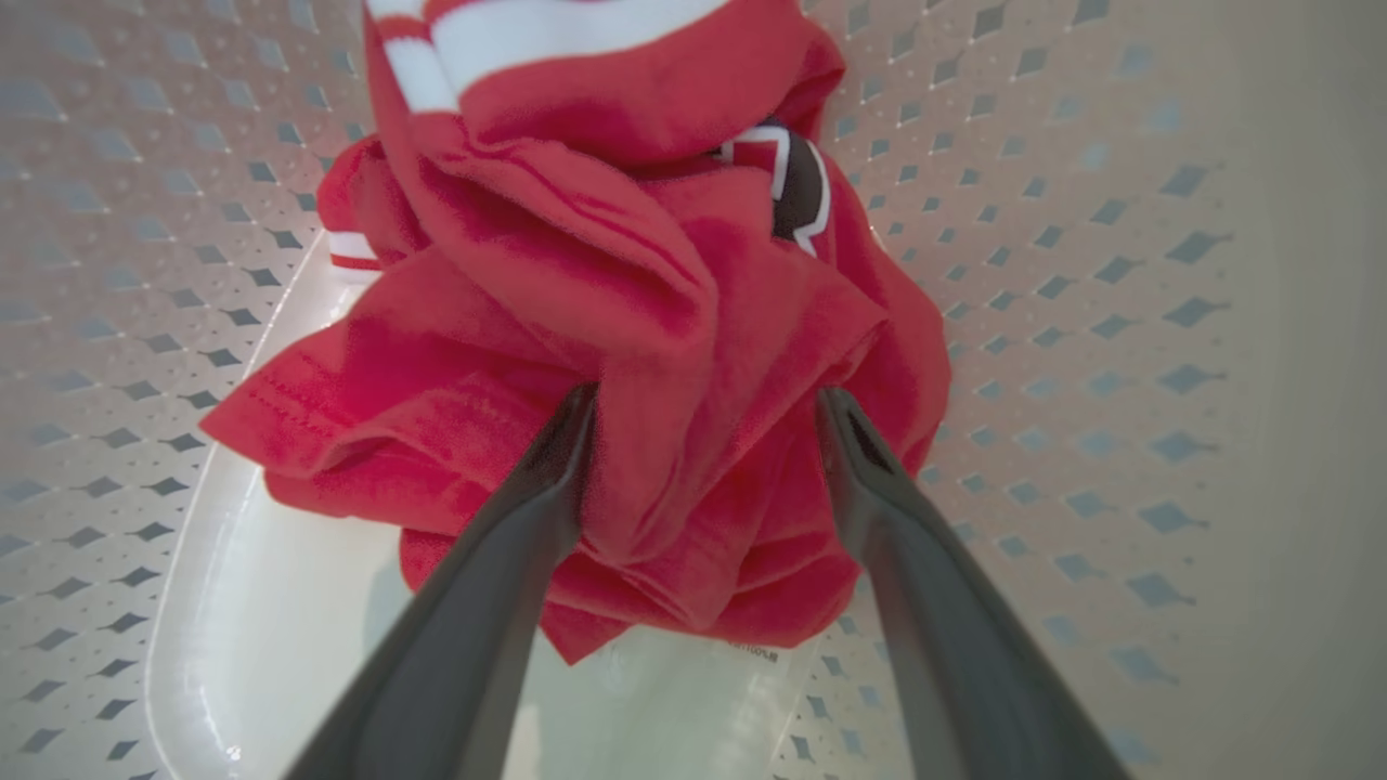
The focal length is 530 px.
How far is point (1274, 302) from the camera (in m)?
0.090
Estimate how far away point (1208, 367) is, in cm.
9.9
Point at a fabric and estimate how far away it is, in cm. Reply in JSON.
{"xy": [609, 234], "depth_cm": 8.7}
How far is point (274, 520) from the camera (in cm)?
15.9
